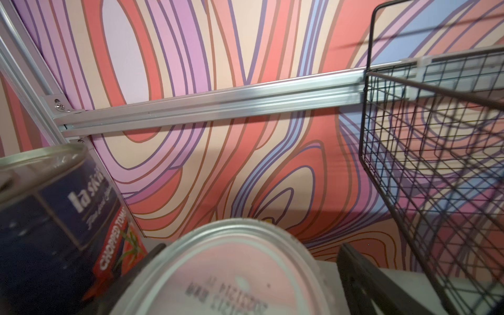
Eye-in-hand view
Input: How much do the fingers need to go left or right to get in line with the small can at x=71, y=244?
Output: Approximately 73 mm to the left.
